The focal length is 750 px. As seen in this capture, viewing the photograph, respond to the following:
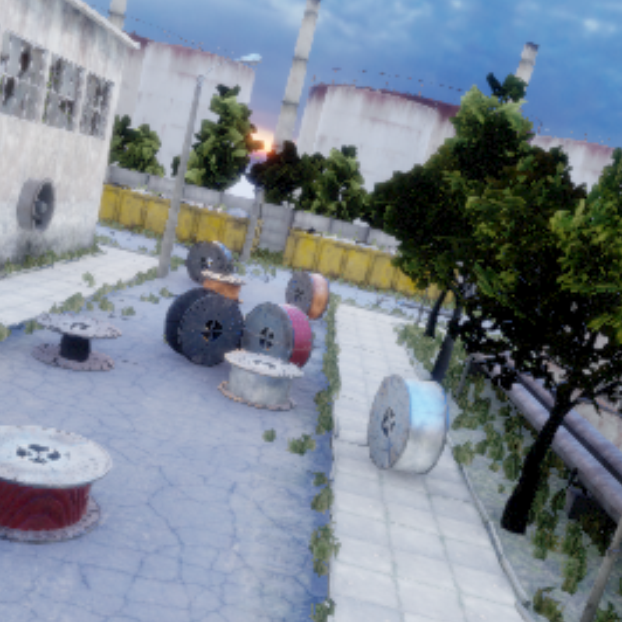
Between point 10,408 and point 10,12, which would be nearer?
point 10,408

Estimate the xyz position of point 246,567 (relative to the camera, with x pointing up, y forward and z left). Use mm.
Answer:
(-3759, 10534, 959)

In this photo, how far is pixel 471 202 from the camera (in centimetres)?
1307

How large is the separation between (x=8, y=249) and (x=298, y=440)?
667 inches

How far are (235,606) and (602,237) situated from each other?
23.9ft

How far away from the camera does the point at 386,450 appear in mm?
15923

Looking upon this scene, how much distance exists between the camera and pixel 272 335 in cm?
2224

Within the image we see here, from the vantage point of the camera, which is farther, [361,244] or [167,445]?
[361,244]

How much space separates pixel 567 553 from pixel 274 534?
5.96m

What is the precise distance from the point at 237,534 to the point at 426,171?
52.4ft

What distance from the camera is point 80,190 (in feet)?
112

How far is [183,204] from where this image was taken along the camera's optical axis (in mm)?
51072

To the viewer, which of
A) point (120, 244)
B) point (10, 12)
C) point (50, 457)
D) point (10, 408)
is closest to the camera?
point (50, 457)

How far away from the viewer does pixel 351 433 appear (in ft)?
59.4

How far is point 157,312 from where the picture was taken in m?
26.8

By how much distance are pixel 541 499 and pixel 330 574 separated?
7303 mm

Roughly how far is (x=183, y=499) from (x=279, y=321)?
9.61 meters

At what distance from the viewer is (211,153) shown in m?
60.2

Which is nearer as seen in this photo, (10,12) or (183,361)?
(183,361)

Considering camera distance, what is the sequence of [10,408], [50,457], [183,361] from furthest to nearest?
[183,361] > [10,408] > [50,457]

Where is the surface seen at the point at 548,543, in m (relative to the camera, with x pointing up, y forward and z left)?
(-4.41, 13.94, -4.40)

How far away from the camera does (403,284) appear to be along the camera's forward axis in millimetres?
51439

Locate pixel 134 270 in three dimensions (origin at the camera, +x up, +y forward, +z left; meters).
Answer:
(1.77, 35.01, 8.39)
